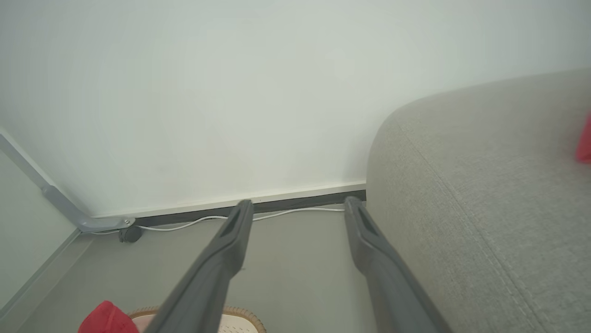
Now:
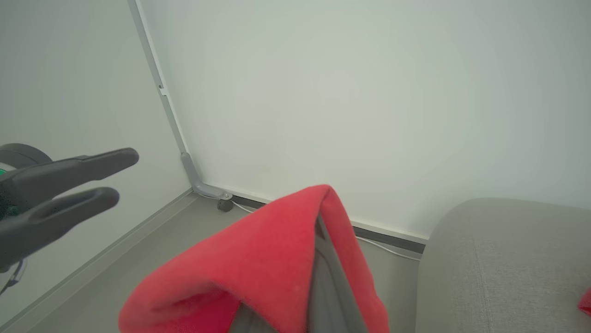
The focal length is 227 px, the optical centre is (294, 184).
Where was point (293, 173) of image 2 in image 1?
[197, 162]
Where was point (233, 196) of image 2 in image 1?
[137, 219]
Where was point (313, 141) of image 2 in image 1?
[201, 112]
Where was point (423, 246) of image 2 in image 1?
[364, 191]
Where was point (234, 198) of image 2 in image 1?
[139, 221]
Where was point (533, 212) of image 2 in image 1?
[456, 94]
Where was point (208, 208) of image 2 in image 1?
[110, 245]
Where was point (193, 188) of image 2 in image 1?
[80, 229]
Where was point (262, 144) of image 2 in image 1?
[141, 139]
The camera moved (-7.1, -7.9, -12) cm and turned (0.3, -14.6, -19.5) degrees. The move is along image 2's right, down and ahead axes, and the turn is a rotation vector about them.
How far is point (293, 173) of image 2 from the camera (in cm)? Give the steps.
In image 1: (197, 162)
Lens distortion: small
With the camera's turn undone = (197, 162) rotated by (-0.3, 14.6, 19.5) degrees = (270, 145)
Parallax in y = 145 − 173 = -28 px
Pixels from centre = 145 − 184 = -39 px
Depth = (focal length × move down − pixels from centre × move ahead) / parallax = (227 × (-7.9) − (-39) × (-12)) / (-28) = (-1793.3 − 468) / (-28) = -2261.3 / (-28) = 80.8 cm
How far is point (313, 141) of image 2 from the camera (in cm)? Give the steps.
In image 1: (201, 112)
Lens distortion: small
With the camera's turn undone = (201, 112) rotated by (-0.3, 14.6, 19.5) degrees = (289, 101)
Parallax in y = 101 − 141 = -40 px
Pixels from centre = 101 − 184 = -83 px
Depth = (focal length × move down − pixels from centre × move ahead) / parallax = (227 × (-7.9) − (-83) × (-12)) / (-40) = (-1793.3 − 996) / (-40) = -2789.3 / (-40) = 69.7 cm
